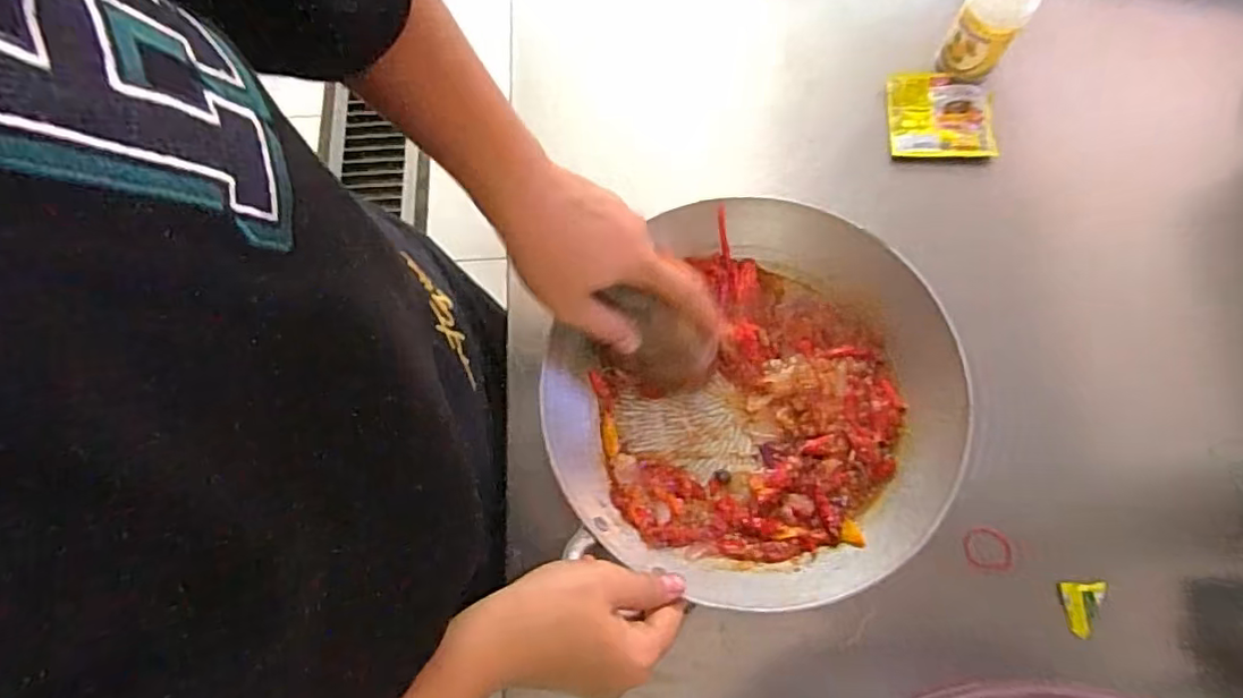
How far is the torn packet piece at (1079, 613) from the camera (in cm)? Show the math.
Endpoints: (1081, 581), (1081, 639)
Real size ≈ 3.8 cm
Size in the image = 639 − 581 = 58 px
Focal length ≈ 660 px
Distance = focal length × real size ÷ size in the image = 660 × 3.8 ÷ 58 = 43.2 cm
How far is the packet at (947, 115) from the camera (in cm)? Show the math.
Endpoints: (885, 115), (991, 115)
Real size ≈ 8.9 cm
Size in the image = 991 − 885 = 106 px
Distance = focal length × real size ÷ size in the image = 660 × 8.9 ÷ 106 = 55.4 cm
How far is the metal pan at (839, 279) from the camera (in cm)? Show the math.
Endpoints: (539, 403), (972, 403)
Real size ≈ 30.9 cm
Size in the image = 972 − 539 = 433 px
Distance = focal length × real size ÷ size in the image = 660 × 30.9 ÷ 433 = 47.1 cm
